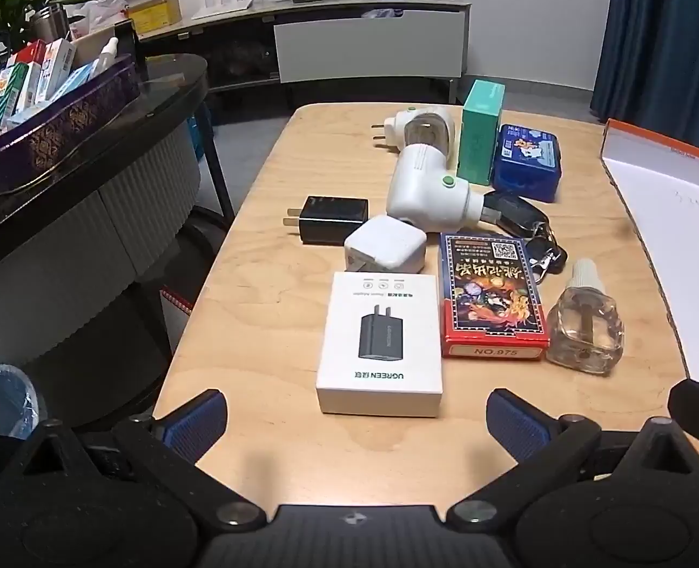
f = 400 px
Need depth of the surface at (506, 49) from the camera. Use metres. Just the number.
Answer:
1.465
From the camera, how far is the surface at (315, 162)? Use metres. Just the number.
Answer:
0.381
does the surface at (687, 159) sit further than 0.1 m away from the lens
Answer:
Yes.
